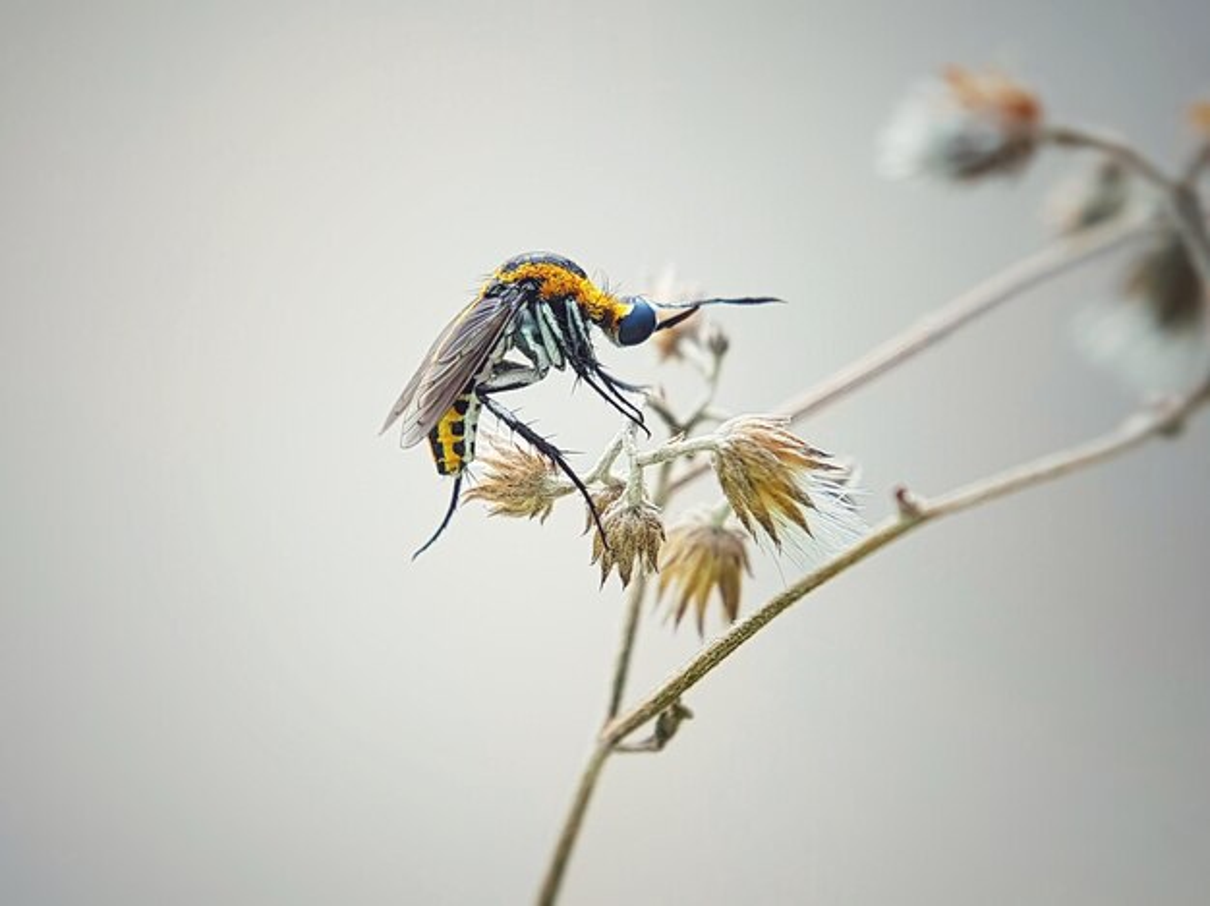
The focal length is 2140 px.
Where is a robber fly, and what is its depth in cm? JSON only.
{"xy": [544, 344], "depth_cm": 7.2}
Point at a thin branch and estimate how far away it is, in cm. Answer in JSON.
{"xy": [903, 526], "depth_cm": 7.6}
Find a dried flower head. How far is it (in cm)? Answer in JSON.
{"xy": [961, 128], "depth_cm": 9.5}
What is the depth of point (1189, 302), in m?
0.10
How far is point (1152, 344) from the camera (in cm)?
10.3
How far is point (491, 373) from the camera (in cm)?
7.2
